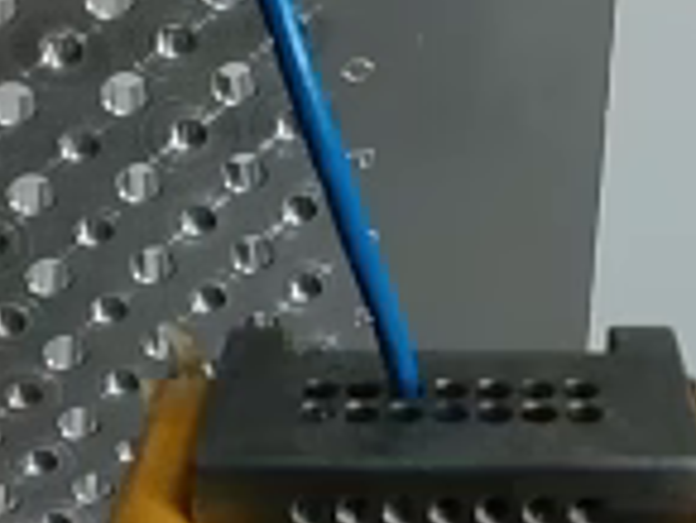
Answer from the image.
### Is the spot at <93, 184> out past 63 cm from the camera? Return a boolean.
False

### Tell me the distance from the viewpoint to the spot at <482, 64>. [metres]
About 0.269 m

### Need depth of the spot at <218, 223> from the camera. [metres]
About 0.283 m

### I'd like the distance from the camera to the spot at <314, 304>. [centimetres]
About 29.9 cm

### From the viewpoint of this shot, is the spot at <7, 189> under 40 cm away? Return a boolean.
True

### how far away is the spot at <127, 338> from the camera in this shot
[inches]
About 11.7 in

